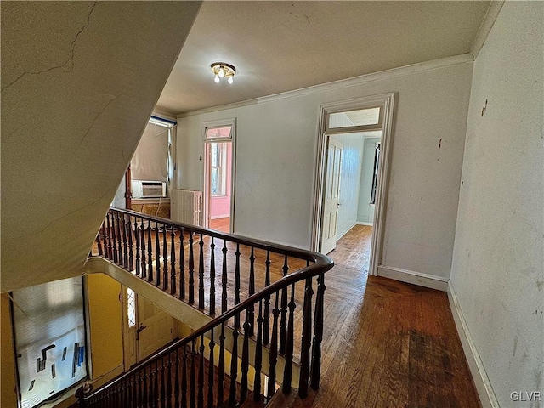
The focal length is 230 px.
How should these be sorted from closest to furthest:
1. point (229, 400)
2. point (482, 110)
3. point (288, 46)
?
point (229, 400)
point (482, 110)
point (288, 46)

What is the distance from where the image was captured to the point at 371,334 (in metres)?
1.81

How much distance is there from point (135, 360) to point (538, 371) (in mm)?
5555

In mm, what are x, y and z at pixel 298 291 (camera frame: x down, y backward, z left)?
(955, -2443, -291)

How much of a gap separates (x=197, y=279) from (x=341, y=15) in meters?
2.96

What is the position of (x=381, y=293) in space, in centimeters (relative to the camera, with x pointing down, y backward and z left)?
(98, -246, -119)

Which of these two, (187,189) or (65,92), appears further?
(187,189)

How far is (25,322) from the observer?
10.3 ft

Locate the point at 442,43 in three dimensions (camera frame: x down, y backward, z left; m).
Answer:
(-1.51, -2.12, -1.61)

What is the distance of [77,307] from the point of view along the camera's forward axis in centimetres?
369

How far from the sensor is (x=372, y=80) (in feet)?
9.17

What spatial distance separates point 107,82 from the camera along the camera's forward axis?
113cm

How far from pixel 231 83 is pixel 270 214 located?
6.76 ft

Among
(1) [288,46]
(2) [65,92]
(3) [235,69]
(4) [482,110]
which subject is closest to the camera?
(2) [65,92]

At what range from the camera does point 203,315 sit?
6.84ft

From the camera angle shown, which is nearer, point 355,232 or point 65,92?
point 65,92

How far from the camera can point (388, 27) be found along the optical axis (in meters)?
1.92

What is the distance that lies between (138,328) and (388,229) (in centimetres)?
480

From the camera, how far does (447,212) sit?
2457 millimetres

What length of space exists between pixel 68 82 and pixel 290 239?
312 cm

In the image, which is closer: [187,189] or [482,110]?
[482,110]

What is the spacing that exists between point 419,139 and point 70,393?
620 centimetres

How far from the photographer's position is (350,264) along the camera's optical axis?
3.39 m
